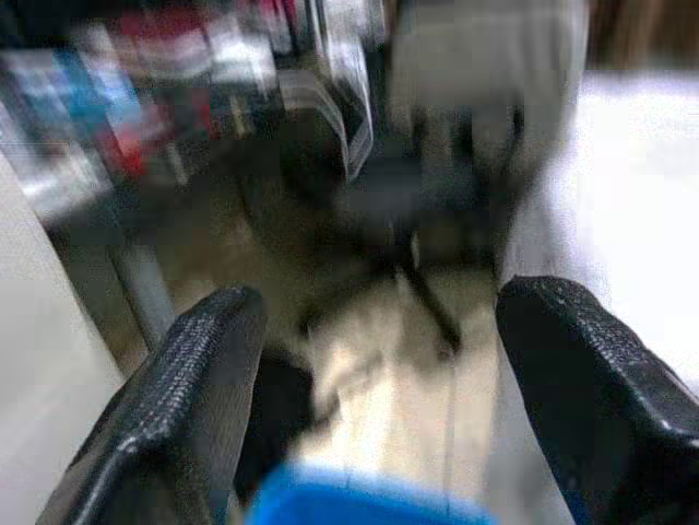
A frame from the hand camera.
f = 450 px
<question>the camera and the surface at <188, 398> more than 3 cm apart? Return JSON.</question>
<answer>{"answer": true}</answer>
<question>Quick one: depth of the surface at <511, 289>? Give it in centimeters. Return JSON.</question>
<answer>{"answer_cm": 10}</answer>
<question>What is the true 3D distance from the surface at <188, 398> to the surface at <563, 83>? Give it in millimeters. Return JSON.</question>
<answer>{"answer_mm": 947}</answer>
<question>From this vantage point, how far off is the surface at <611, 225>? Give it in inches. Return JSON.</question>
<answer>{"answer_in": 26}</answer>
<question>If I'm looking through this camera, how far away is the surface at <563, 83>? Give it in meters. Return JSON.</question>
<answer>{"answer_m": 0.83}</answer>
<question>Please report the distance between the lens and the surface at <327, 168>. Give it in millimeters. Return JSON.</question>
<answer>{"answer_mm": 922}</answer>
